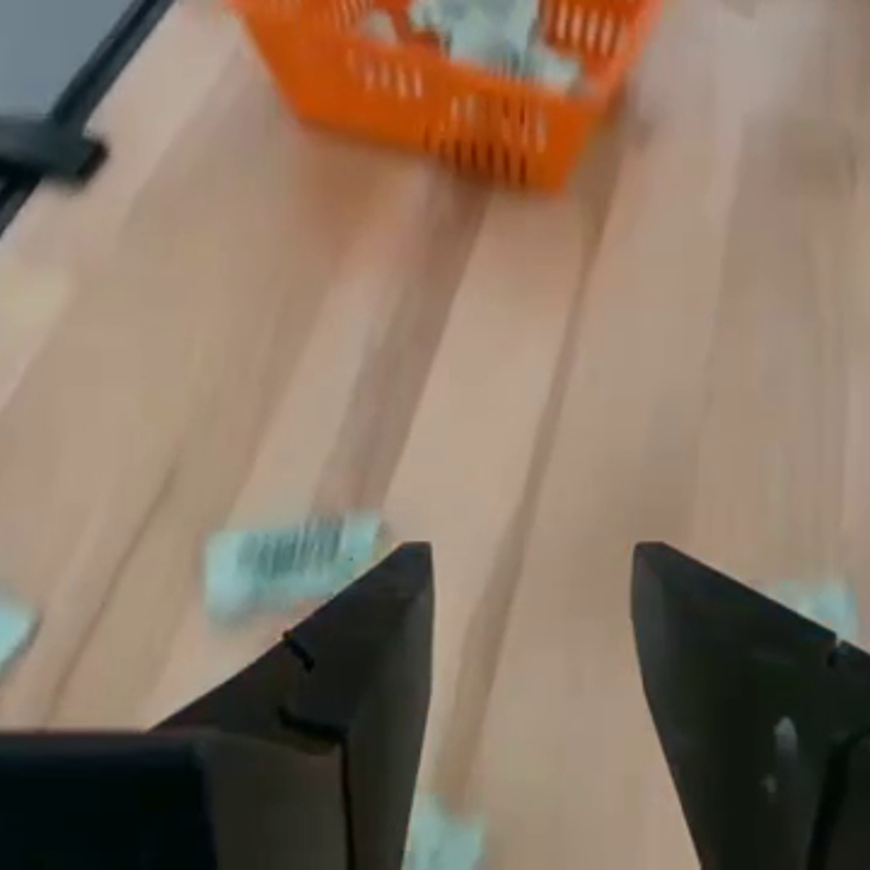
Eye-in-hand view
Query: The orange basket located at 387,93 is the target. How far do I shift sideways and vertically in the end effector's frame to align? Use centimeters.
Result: Move 3.6 centimeters left and 7.5 centimeters up.
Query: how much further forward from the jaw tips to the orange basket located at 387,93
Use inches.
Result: 9.1 inches or so.
